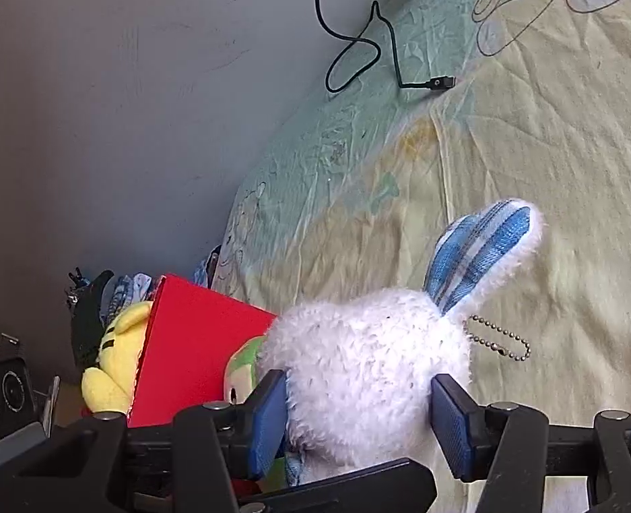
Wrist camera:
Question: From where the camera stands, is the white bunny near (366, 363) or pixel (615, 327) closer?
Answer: The white bunny near (366, 363).

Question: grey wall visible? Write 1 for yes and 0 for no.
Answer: 1

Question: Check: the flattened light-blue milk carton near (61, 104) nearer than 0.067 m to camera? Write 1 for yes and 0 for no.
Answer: No flattened light-blue milk carton visible.

